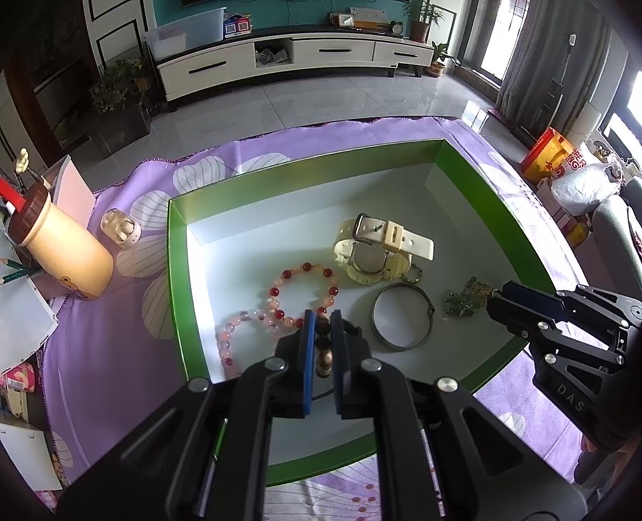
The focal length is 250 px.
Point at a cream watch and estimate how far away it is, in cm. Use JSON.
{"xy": [375, 243], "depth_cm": 17.2}
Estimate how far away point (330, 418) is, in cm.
15.7
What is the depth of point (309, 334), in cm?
9.9
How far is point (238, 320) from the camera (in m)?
0.192
